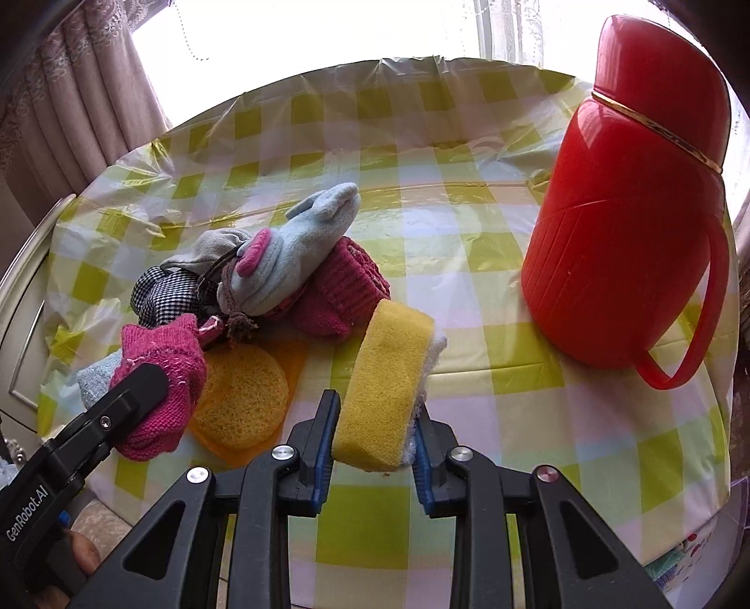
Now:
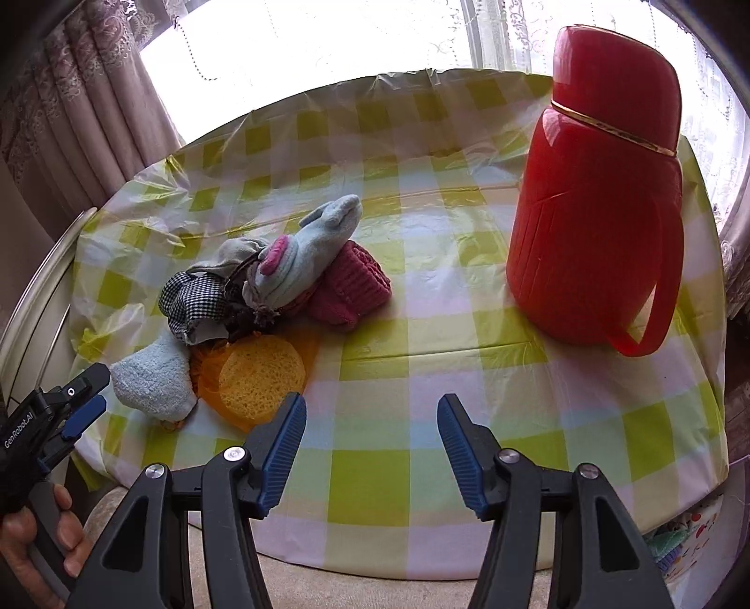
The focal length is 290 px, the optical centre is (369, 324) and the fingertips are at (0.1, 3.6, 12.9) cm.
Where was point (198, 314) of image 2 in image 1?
[169, 318]
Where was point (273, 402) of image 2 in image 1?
[252, 426]
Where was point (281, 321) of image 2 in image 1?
[261, 331]
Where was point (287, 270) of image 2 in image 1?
[269, 272]
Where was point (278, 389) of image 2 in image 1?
[257, 412]
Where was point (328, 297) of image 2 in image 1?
[316, 303]
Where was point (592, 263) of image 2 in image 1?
[627, 283]
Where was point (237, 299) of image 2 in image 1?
[213, 301]
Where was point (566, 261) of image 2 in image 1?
[600, 278]
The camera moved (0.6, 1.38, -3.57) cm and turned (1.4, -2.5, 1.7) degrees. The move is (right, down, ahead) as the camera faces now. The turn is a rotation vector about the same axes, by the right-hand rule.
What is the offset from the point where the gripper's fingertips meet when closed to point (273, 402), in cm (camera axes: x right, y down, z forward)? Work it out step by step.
Match in image 1: (252, 426)
Lens distortion: too large to triangulate
Estimated depth ≈ 21.1 cm
Right of the camera ≈ -7.5 cm
Down from the camera ≈ 6.1 cm
Offset = (right, down, depth) - fingertips = (-7.5, 6.1, 21.1) - (0.1, 3.6, 12.9) = (-7.6, 2.5, 8.2) cm
Is that point where the fingertips would close? no
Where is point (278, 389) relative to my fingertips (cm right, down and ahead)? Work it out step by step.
Match in image 1: (257, 412)
Lens distortion: too large to triangulate
Estimated depth ≈ 21.7 cm
Right of the camera ≈ -7.2 cm
Down from the camera ≈ 5.2 cm
Offset = (right, down, depth) - fingertips = (-7.2, 5.2, 21.7) - (0.1, 3.6, 12.9) = (-7.3, 1.6, 8.8) cm
Is that point where the fingertips would close? no
